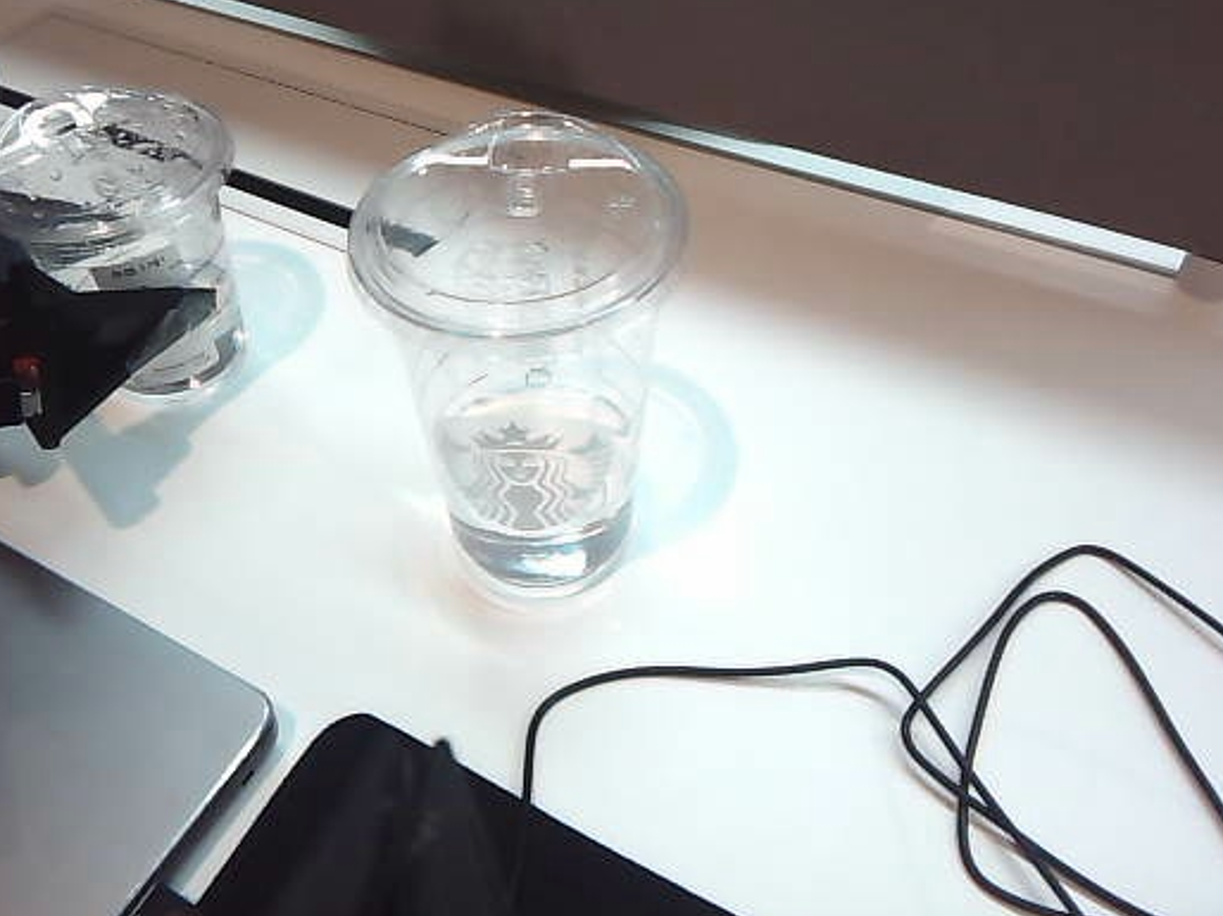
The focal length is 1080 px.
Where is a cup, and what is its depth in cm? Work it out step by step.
Location: (101, 172)
Edges: (42, 100), (244, 335)
Size in the image = √((244 − 42)² + (335 − 100)²) = 310 px
Real size ≈ 12.4 cm
Distance = focal length × real size / size in the image = 1080 × 12.4 / 310 = 43.2 cm
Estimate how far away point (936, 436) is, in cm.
42.3
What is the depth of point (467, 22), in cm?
58.6
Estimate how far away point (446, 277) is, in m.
0.288
